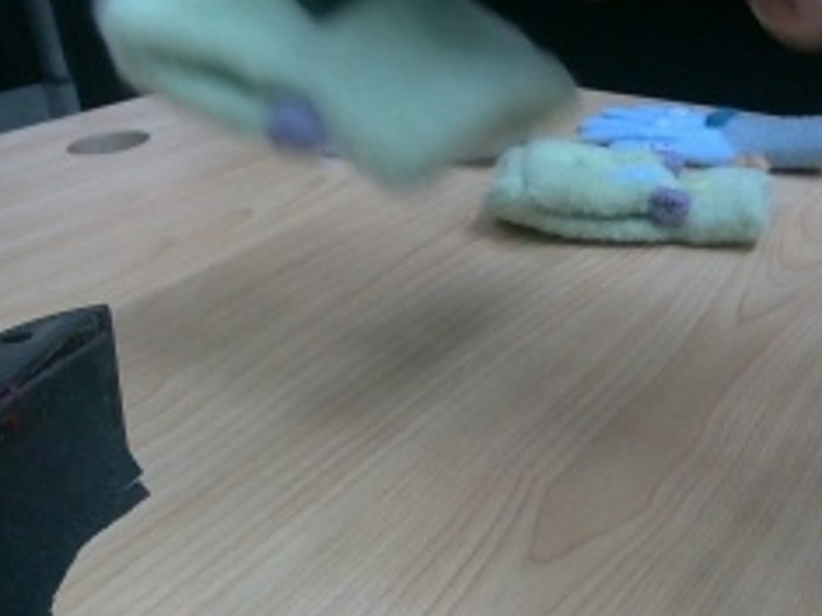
For someone facing the camera, would it be right to tell them the purple bobble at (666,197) is on their left compared to the mitten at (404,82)?
=> yes
If the image were flipped so that up becomes down, which side of the mitten would the purple bobble be on, left or right?
=> right
Sorting objects by depth in ascending order, with depth measured from the camera, which comes first, the purple bobble or the mitten?
=> the mitten
Moving at the same steady speed straight from the camera, which could the gripper reach last, the mitten or the purple bobble?
=> the purple bobble
